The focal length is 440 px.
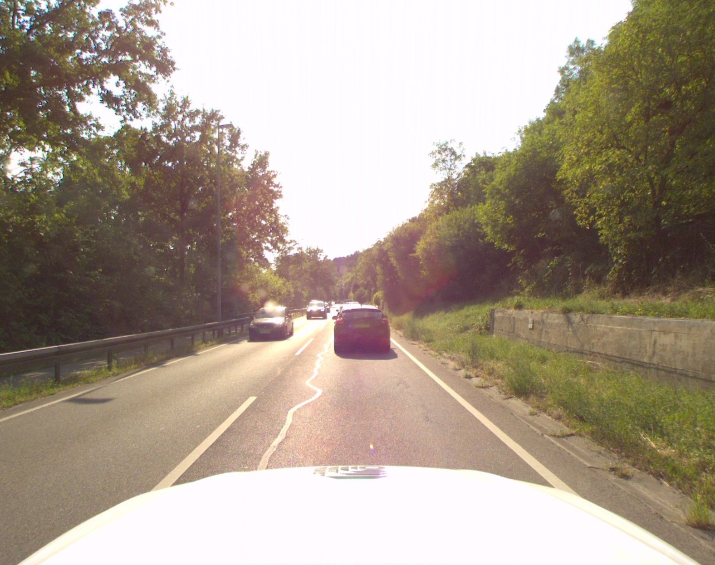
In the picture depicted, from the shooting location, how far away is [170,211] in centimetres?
2862

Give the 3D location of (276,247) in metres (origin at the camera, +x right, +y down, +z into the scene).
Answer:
(-7.08, -2.96, 38.14)

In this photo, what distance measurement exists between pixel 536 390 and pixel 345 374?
3.78m

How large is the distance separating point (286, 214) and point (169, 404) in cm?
4696

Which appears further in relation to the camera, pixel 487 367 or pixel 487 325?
pixel 487 325

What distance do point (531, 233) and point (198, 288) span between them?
20.1 metres

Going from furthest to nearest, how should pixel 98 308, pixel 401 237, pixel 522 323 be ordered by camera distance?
pixel 401 237 → pixel 98 308 → pixel 522 323

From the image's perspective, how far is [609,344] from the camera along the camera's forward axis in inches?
319

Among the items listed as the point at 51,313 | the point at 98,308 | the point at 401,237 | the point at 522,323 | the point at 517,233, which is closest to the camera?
the point at 522,323

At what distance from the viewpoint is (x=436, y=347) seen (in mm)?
13784

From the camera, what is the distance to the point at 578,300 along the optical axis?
38.8 feet

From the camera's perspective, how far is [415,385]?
318 inches

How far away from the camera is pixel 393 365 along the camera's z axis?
10.6 metres

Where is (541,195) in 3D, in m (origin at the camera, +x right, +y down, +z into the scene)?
(6.96, -3.24, 17.08)

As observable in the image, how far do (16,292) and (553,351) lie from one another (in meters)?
13.7

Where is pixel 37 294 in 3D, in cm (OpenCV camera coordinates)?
(-911, 34, 1224)

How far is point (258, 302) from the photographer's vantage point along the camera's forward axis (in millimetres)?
43972

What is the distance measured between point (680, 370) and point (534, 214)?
12470 millimetres

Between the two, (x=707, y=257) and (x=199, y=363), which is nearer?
(x=707, y=257)

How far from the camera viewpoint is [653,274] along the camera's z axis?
10660 millimetres

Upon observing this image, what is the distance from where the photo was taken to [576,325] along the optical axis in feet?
30.7

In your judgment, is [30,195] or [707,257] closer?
[707,257]

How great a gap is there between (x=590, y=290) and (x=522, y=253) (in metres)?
7.90
